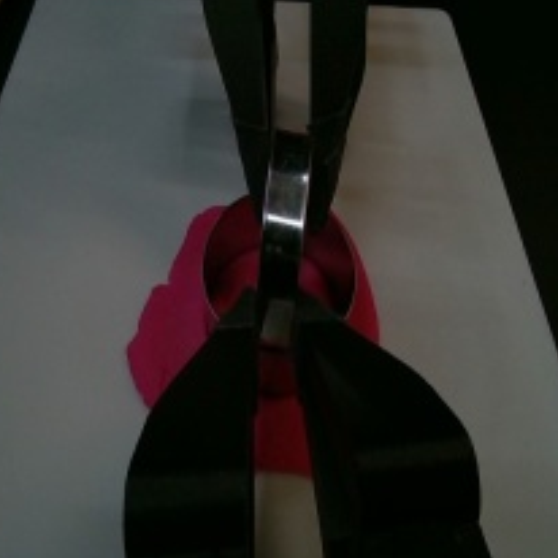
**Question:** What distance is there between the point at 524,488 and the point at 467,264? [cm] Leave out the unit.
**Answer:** 6.7

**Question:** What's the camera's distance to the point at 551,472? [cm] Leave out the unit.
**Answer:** 15.1

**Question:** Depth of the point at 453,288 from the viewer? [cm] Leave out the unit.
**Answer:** 17.4

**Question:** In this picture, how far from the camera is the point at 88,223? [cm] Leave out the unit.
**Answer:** 17.3

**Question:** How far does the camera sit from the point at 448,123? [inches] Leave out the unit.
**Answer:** 8.1

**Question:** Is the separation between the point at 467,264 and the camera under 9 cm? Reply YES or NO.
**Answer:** NO.

